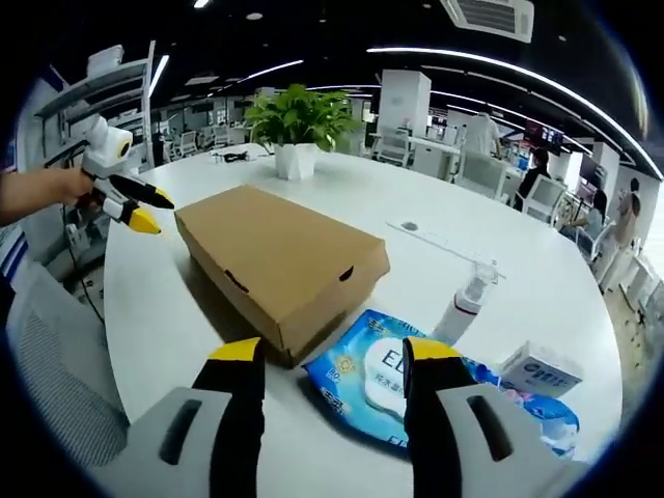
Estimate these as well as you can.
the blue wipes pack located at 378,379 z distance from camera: 164 mm.
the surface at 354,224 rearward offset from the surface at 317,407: 302 mm.
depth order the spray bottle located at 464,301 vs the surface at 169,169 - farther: The surface at 169,169.
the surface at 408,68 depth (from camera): 3861 mm.
